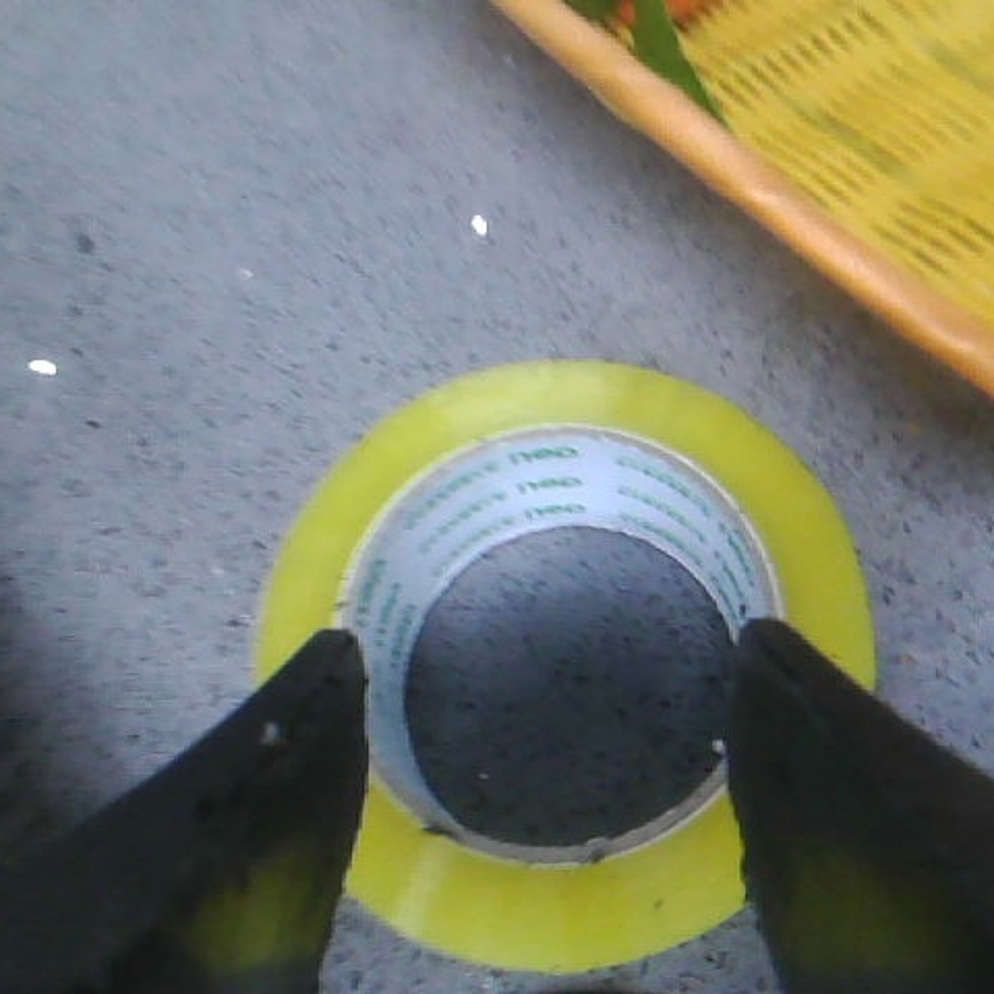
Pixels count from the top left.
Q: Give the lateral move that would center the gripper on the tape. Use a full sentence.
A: The left/right displacement of the tape relative to the tool tip is 0.2 inches left.
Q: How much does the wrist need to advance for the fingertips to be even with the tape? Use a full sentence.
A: Along the tool axis, the tape sits beyond the tool tip by 3.8 inches.
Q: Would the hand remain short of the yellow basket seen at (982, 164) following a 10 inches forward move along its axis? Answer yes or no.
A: No
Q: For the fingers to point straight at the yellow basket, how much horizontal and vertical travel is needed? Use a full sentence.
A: You point straight at the yellow basket after moving 4.6 inches right and 1.9 inches up.
